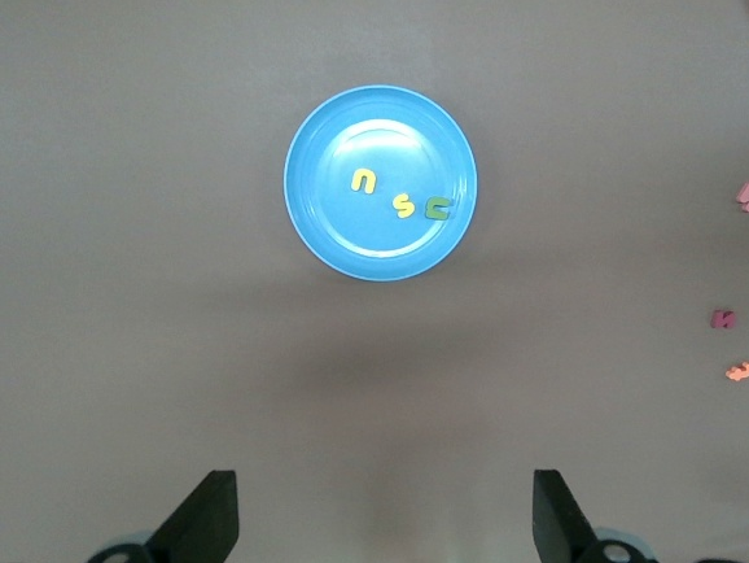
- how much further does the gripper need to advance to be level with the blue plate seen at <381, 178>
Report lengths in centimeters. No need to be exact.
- 38 centimeters
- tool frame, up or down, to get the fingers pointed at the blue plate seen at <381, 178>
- up
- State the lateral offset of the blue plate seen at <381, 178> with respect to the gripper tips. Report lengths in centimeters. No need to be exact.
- 3 centimeters to the left
